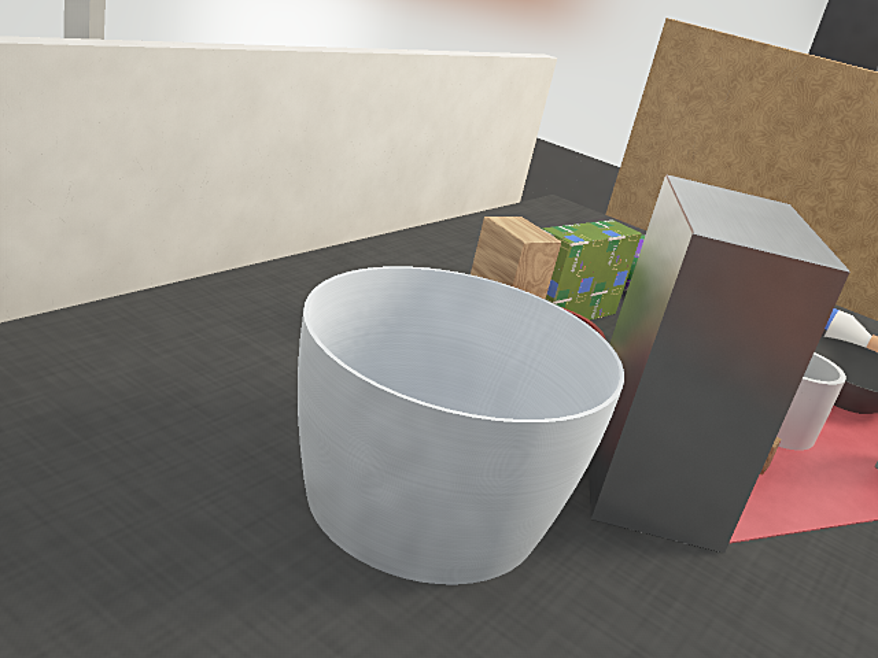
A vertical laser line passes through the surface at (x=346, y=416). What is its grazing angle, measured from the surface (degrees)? 4
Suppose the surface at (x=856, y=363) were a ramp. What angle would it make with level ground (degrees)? 54
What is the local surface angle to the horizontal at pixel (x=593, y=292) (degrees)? 90
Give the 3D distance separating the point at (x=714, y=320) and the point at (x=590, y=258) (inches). 12.0
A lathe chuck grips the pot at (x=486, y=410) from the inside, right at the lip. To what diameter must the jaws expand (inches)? 6.6
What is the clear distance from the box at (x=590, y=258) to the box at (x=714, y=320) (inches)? 5.6
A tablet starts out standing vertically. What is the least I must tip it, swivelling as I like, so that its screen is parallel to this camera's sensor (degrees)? 25
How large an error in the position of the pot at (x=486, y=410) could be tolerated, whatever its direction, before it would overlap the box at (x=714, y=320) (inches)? 0.7
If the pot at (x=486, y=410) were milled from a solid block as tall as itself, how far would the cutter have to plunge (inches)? 4.3
